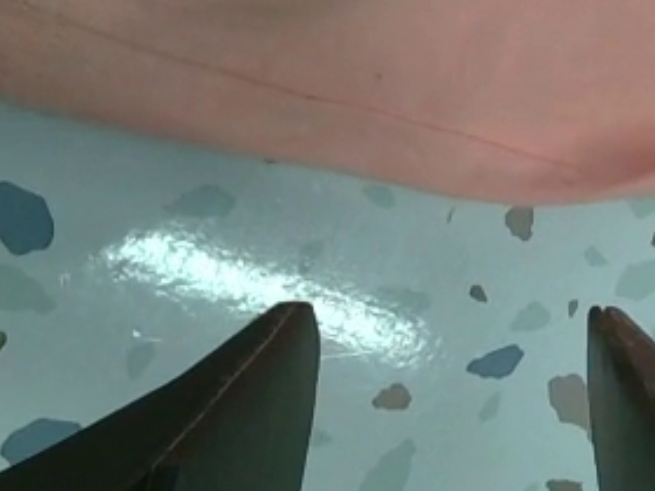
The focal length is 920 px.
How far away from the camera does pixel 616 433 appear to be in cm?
11.1

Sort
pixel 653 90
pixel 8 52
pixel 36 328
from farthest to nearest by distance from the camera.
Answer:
pixel 653 90 → pixel 36 328 → pixel 8 52

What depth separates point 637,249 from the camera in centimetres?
24.1

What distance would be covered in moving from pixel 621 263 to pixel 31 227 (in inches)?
5.73

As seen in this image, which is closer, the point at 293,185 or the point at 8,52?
the point at 8,52

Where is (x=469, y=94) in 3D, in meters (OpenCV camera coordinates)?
(0.033, -0.036, 0.213)

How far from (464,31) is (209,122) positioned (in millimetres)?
61

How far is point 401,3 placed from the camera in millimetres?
201

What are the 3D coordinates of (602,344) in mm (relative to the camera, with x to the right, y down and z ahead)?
(38, 14, 124)

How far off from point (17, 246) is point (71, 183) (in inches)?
0.65

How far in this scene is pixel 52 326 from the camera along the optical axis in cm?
20.6

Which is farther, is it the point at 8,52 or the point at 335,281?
the point at 335,281

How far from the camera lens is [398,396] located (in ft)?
0.773

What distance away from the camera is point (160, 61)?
0.632 ft

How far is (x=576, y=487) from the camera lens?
26.4cm

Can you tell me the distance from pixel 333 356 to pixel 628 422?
12.9 cm

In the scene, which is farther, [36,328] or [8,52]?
[36,328]

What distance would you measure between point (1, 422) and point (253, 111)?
0.276 feet

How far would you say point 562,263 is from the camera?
0.774ft

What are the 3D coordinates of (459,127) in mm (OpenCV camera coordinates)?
(31, -28, 215)

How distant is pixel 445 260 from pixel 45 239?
90mm

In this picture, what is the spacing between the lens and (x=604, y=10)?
0.214 meters

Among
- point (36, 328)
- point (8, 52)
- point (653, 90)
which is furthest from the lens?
point (653, 90)
